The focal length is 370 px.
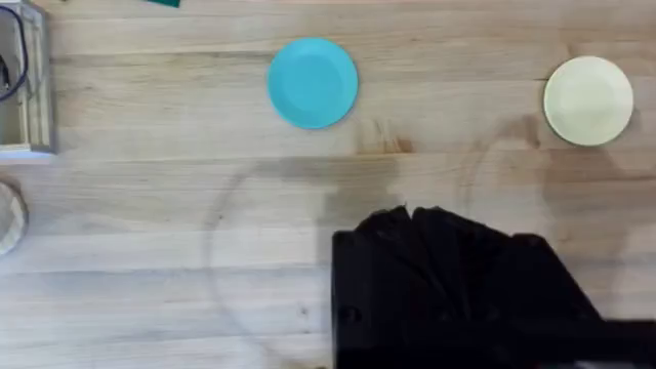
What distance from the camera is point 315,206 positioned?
47.9cm

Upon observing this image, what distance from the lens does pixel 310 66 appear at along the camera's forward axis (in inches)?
18.73

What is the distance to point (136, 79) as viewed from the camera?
47.7 cm

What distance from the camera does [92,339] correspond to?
0.472 m

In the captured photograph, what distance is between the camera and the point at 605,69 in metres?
0.480

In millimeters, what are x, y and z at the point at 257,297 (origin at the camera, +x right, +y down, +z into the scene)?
(-86, 140, 476)

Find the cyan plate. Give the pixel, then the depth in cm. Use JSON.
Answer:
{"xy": [312, 83], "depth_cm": 47.6}

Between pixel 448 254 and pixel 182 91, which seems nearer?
pixel 448 254

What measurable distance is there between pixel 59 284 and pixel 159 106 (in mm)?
258

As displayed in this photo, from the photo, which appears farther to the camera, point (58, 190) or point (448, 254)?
point (58, 190)

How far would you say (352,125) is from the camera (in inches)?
18.92

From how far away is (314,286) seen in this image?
1.567 ft

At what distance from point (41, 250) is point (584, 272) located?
2.284 ft

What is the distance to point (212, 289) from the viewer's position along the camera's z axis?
47.5 cm

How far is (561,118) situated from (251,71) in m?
0.404

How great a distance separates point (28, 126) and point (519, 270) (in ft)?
1.794

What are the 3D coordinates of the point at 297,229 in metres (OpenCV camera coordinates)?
(-0.035, 0.052, 0.478)
